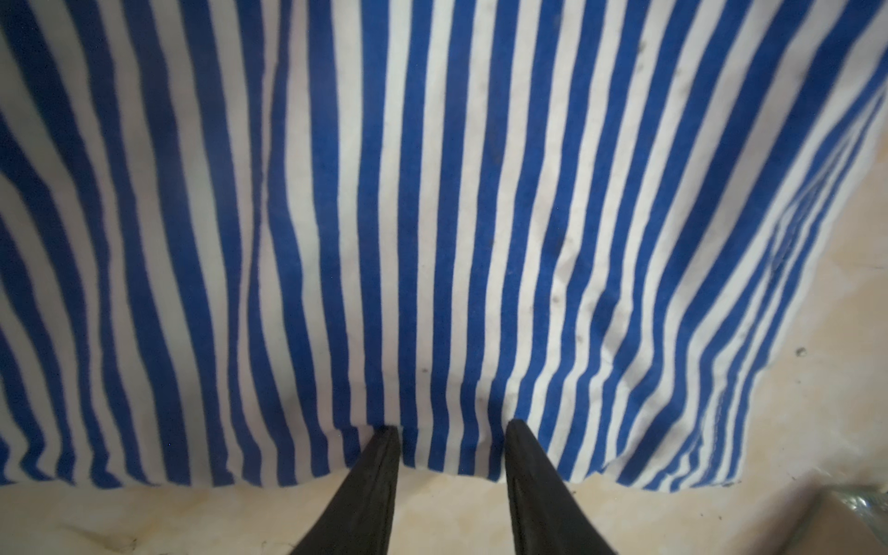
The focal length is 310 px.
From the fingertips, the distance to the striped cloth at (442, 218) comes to 0.065 m.
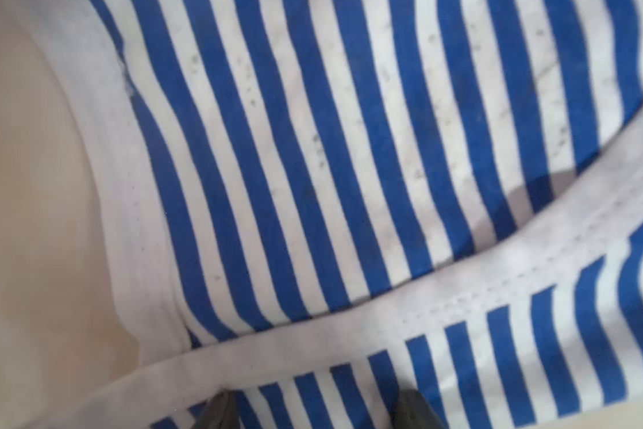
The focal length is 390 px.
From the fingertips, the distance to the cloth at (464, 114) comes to 0.076 m.
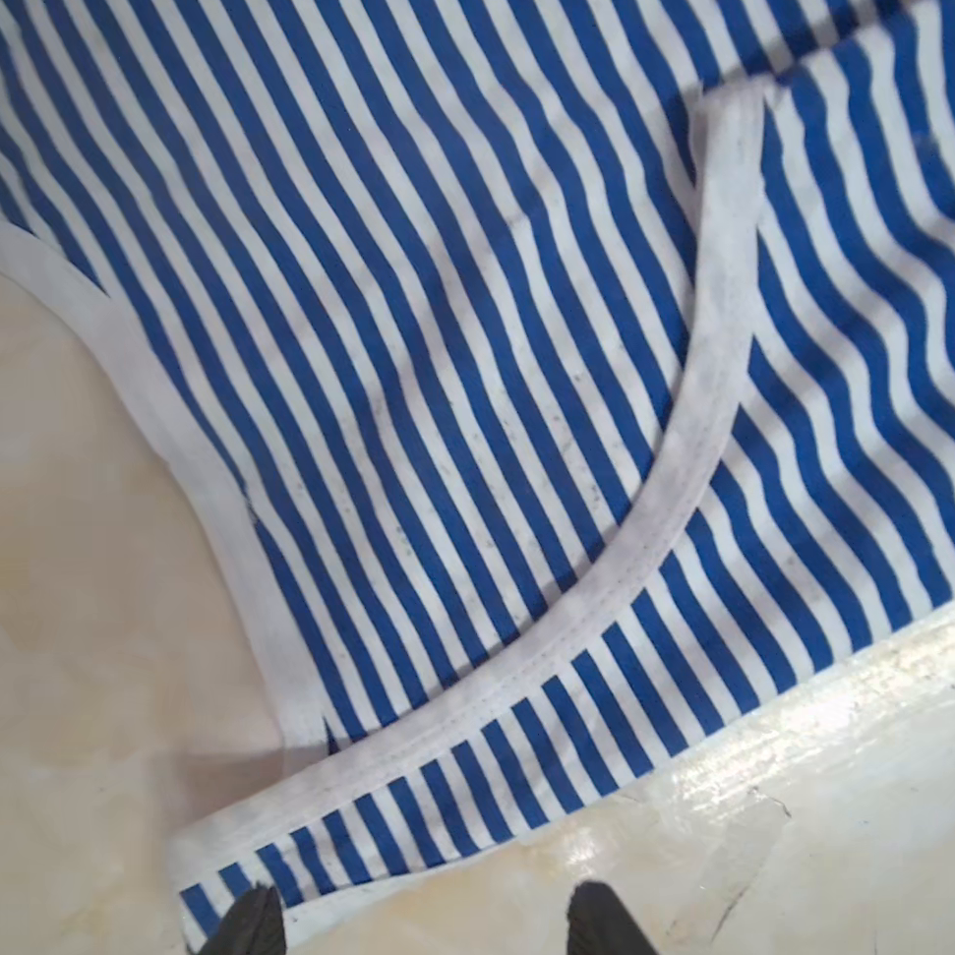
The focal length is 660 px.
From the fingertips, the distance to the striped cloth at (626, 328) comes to 0.128 m.
